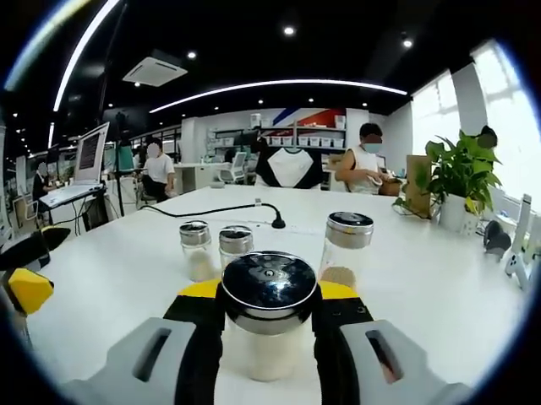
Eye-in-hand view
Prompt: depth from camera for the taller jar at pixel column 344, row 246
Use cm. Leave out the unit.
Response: 16.9

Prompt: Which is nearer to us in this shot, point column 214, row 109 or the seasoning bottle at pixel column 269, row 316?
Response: seasoning bottle at pixel column 269, row 316

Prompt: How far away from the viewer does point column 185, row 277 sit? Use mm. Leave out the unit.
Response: 249

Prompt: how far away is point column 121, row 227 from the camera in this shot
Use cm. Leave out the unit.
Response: 39.6

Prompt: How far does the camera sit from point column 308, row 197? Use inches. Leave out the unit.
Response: 32.8

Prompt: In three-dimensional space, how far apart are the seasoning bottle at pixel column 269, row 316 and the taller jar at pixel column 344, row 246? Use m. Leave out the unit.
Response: 0.124

